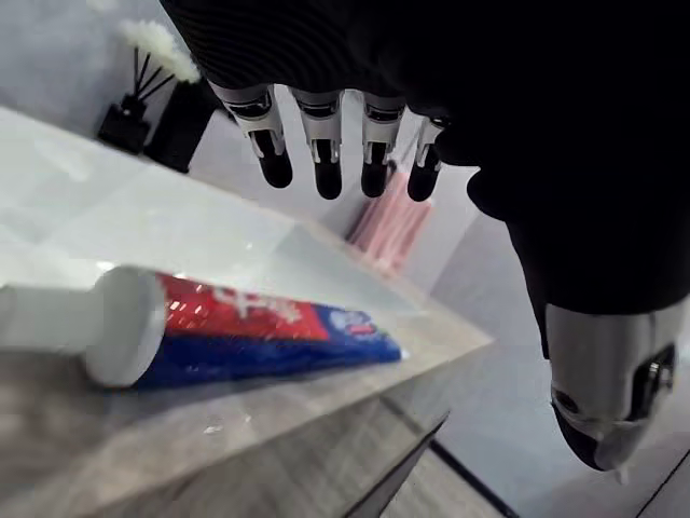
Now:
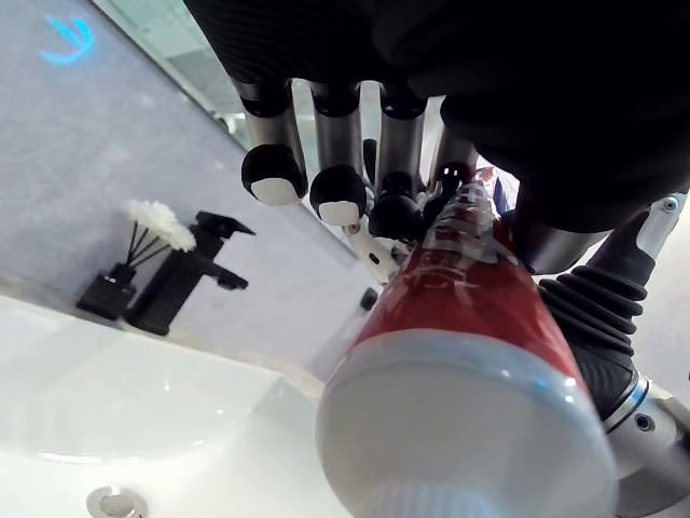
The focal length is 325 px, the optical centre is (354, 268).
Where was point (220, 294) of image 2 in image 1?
[234, 134]
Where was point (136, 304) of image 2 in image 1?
[153, 141]
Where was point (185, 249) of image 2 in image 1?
[191, 82]
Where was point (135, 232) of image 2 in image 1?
[137, 59]
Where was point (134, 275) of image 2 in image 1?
[145, 110]
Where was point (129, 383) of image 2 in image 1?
[165, 214]
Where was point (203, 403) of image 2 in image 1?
[232, 237]
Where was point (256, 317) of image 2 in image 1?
hidden
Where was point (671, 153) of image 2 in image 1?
on the gripper
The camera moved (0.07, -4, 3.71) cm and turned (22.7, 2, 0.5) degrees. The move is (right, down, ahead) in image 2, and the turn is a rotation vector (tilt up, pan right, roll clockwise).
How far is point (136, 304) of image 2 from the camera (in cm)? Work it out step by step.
Match in image 1: (153, 141)
Lens distortion: small
Corrected for the turn = (153, 141) rotated by (-22.7, -2, -0.5) degrees = (151, 276)
Shift in y = 276 - 304 = -28 px
Pixels from centre = 276 - 268 = 8 px
Depth = (focal length * move down - pixels from centre * move ahead) / shift = (325 * (-4) - 8 * 3.71) / (-28) = (-1300 - 29.68) / (-28) = -1329.68 / (-28) = 47.5 cm
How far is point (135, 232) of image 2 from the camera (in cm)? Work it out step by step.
Match in image 1: (137, 59)
Lens distortion: small
Corrected for the turn = (137, 59) rotated by (-22.7, -2, -0.5) degrees = (153, 210)
Shift in y = 210 - 232 = -22 px
Pixels from centre = 210 - 268 = -58 px
Depth = (focal length * move down - pixels from centre * move ahead) / shift = (325 * (-4) - (-58) * 3.71) / (-22) = (-1300 - (-215.18)) / (-22) = -1084.82 / (-22) = 49.3 cm
